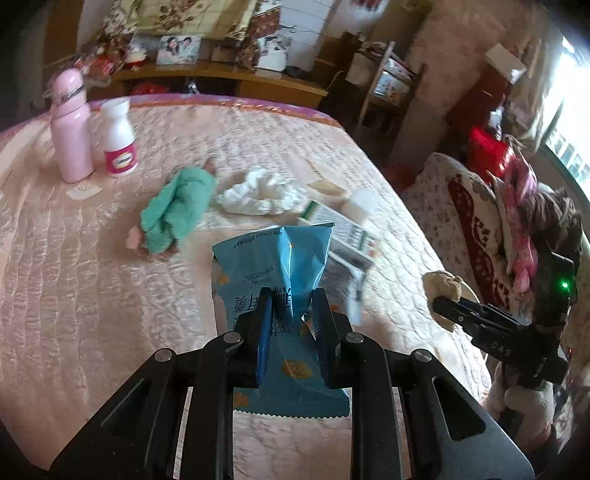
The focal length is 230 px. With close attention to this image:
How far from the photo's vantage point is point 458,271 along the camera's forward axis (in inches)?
27.88

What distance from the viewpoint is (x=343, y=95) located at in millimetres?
1280

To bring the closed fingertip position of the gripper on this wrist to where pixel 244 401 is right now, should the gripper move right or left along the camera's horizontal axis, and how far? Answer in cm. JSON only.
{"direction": "left", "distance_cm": 2.1}

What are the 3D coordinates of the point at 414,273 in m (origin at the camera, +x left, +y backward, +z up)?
(-0.186, -0.307, -0.048)

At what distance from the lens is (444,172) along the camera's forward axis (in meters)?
0.764

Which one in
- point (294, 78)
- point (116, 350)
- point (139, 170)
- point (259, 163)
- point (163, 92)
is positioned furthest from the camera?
point (294, 78)

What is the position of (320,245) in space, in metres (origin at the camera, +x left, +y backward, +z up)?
(-0.017, -0.129, -0.002)

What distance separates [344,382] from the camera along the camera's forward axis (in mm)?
67

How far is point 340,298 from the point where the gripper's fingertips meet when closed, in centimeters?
8.2

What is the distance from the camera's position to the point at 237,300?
11.9 centimetres

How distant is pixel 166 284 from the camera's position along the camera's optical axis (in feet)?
0.617

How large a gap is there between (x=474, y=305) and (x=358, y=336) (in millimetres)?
212

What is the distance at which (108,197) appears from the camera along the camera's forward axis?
22.0cm

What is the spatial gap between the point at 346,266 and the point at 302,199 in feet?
0.376

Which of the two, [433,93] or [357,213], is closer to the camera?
[357,213]

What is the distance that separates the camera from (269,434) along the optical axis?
0.134 meters

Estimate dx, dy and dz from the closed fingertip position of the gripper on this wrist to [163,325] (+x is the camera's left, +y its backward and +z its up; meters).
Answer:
(0.110, -0.034, -0.038)

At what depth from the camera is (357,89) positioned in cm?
115.6

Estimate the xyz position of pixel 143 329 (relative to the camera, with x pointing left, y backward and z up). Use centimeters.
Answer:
(12.7, -15.5, -7.6)

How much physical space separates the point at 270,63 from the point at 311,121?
1.053 metres

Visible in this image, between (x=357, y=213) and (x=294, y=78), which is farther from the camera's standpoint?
(x=294, y=78)

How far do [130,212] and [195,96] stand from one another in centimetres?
45.7

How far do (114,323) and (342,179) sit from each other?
1.334 ft

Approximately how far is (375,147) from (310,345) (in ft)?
5.071

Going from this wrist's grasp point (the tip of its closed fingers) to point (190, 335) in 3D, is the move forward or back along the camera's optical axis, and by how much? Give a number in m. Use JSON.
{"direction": "forward", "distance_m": 0.038}

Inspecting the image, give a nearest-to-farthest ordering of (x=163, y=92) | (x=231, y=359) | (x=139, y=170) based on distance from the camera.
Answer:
(x=231, y=359), (x=139, y=170), (x=163, y=92)

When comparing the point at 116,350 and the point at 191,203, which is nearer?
the point at 116,350
